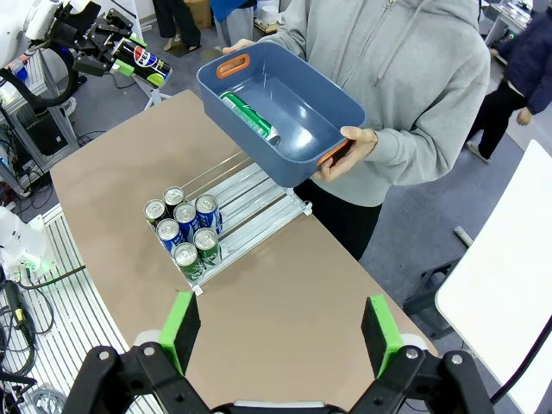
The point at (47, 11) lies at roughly 0.289 m from the camera.
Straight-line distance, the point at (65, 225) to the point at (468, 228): 2.359 m.
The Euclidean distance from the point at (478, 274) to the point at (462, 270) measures 0.064 m.
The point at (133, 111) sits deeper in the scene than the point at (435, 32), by 1.714 m.
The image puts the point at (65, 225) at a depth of 0.919 m.
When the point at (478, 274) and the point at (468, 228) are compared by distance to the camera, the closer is the point at (478, 274).
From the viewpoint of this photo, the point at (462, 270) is 0.800 m away.
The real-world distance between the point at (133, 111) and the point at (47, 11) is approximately 2.096 m.
